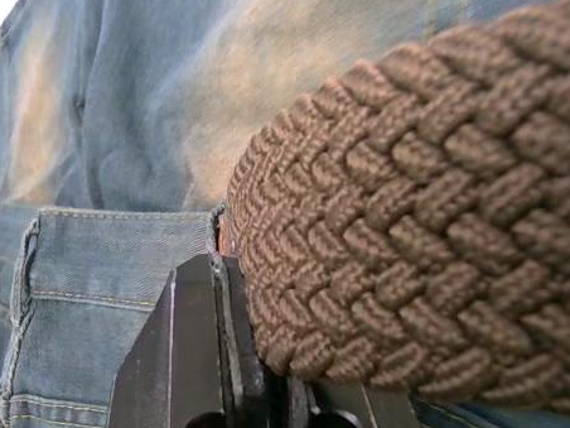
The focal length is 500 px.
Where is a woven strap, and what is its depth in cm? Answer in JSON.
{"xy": [424, 227], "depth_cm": 5.5}
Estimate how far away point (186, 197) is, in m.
0.200
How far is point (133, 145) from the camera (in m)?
0.230
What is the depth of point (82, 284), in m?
0.206
